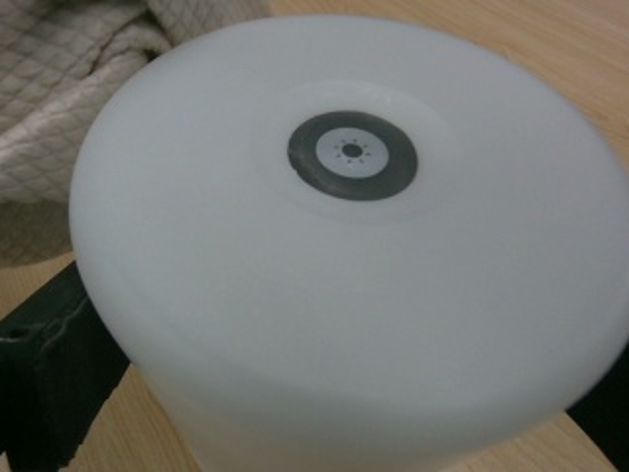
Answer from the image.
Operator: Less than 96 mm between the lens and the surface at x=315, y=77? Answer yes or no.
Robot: Yes.
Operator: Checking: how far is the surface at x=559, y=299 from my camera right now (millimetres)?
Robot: 51
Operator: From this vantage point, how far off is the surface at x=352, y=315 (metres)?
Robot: 0.046
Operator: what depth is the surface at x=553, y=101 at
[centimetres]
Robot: 7.2
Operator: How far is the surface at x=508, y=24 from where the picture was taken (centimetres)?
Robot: 34.0
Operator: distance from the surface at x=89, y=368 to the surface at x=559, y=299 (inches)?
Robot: 2.6
